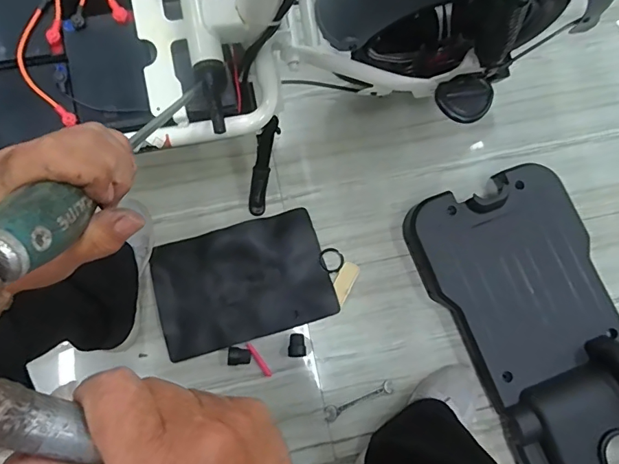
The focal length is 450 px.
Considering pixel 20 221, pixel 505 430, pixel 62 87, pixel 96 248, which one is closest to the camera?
pixel 20 221

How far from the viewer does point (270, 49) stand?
584 mm

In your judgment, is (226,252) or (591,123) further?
(591,123)

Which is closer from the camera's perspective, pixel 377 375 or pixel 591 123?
pixel 377 375

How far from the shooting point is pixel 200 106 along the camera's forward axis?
22.24 inches

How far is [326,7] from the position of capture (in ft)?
1.894

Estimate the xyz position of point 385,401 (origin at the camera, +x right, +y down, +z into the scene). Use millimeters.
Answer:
(123, 277, 740)

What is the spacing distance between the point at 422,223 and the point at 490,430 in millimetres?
356

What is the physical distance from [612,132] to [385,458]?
0.752 meters

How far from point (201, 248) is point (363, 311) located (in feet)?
0.981

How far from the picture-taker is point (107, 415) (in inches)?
6.67

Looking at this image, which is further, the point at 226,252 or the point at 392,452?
the point at 226,252

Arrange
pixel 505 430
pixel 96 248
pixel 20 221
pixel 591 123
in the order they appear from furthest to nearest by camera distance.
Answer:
pixel 591 123 > pixel 505 430 > pixel 96 248 > pixel 20 221

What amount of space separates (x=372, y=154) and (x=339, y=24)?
0.299 m

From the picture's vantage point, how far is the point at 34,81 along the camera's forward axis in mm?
556

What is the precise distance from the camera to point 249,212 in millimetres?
794

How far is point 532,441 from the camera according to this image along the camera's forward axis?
2.255ft

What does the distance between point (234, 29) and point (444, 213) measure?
0.450m

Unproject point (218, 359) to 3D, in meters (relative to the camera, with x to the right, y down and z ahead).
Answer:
(-0.149, 0.209, 0.733)

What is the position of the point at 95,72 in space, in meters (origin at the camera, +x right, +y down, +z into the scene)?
(-0.271, -0.202, 0.559)

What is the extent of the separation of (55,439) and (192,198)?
66.1cm

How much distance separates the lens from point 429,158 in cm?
84.5

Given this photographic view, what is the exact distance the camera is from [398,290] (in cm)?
78.5
